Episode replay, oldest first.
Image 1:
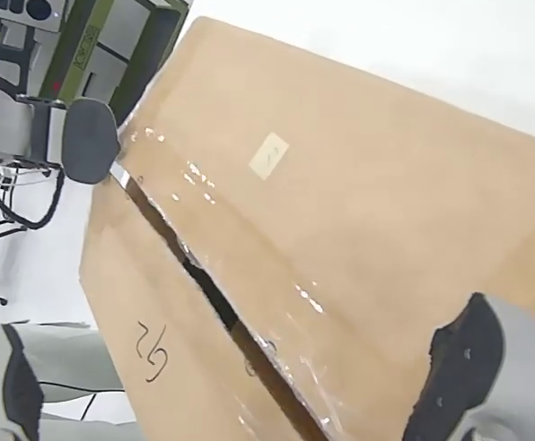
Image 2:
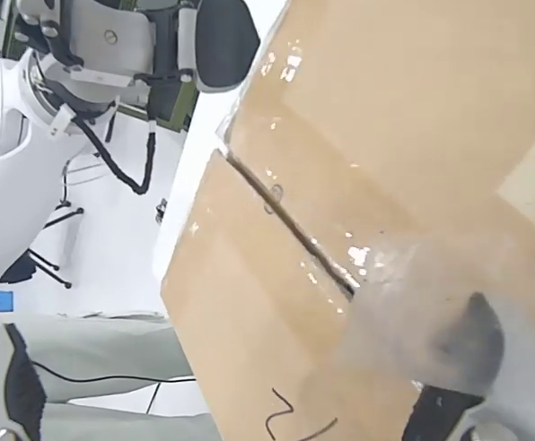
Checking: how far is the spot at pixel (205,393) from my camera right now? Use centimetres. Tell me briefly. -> I'd say 23.6 centimeters.
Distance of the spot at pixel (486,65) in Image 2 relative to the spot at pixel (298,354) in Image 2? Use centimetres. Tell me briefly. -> Around 12.4 centimeters.
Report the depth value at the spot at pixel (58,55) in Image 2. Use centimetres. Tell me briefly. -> The depth is 26.4 centimeters.
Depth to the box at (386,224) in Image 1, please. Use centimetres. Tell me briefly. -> 17.4 centimeters.
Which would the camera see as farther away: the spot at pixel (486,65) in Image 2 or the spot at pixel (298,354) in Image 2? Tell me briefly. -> That would be the spot at pixel (298,354) in Image 2.
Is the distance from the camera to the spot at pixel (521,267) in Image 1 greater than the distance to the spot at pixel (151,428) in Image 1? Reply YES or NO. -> NO
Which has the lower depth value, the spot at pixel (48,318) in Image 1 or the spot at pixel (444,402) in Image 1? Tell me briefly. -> Closer: the spot at pixel (444,402) in Image 1
